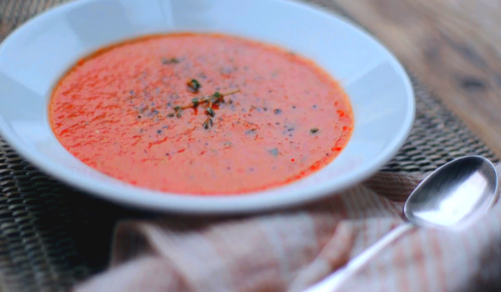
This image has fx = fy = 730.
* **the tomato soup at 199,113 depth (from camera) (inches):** 16
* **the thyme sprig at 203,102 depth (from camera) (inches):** 17
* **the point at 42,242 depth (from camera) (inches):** 14
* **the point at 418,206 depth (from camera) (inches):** 15
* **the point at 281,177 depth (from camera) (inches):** 15
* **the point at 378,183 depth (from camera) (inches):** 16
